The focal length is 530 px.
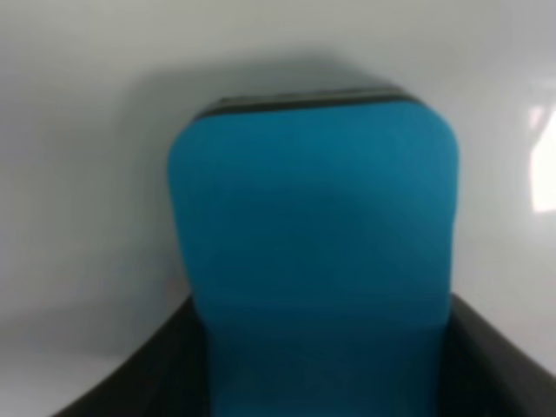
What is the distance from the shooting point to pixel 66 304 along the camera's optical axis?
125mm

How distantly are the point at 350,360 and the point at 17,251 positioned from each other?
0.077 metres

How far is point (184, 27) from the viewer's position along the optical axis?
4.27 inches

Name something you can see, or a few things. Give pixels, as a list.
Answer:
- eraser (316, 261)

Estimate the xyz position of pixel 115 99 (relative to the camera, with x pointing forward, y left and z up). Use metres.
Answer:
(0.112, 0.035, 0.024)

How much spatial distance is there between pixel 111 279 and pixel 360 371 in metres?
0.061

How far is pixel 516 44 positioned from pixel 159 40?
0.076 metres

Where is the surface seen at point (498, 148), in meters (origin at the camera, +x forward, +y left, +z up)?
(0.121, -0.049, 0.014)

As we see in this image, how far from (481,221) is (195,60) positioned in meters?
0.076

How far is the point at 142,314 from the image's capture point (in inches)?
5.05

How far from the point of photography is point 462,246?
0.128 meters

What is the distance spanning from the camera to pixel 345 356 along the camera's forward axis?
0.340 ft

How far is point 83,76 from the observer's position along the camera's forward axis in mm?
110

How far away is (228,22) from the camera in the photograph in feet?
0.357

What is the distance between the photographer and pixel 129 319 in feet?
0.421
